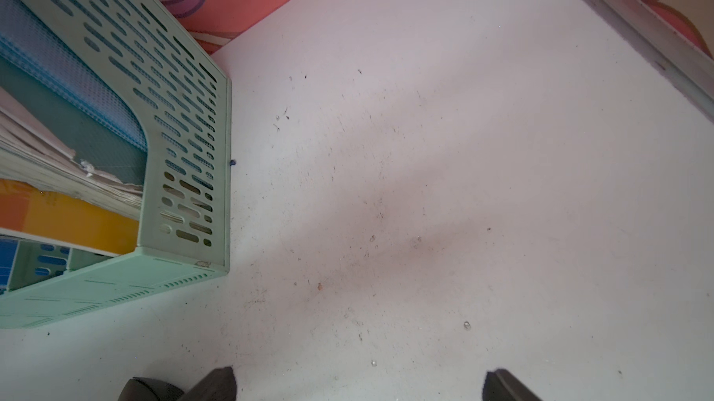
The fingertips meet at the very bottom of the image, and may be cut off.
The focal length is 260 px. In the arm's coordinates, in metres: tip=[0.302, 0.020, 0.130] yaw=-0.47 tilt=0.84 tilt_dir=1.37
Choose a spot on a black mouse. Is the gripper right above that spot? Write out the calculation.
Black mouse: pixel (147, 396)
Where the gripper would land: (410, 358)
Offset right in the image ≈ -0.235 m
Offset up in the image ≈ -0.035 m
Image right, in the arm's axes = (cos(yaw), sin(yaw)) = (cos(-0.47), sin(-0.47)) = (0.892, -0.453)
Image up, in the arm's axes = (-sin(yaw), cos(yaw)) = (0.453, 0.892)
Move = offset right × image right + offset up × image up = -0.235 × (0.892, -0.453) + (-0.035) × (0.453, 0.892) = (-0.225, 0.075) m
Goal = tip + move = (0.302, 0.020) + (-0.225, 0.075) = (0.077, 0.095) m
Length of the move = √((-0.225)² + 0.075²) = 0.237 m
Lined up (within 0.02 m)? 0.237 ≥ 0.02, so no
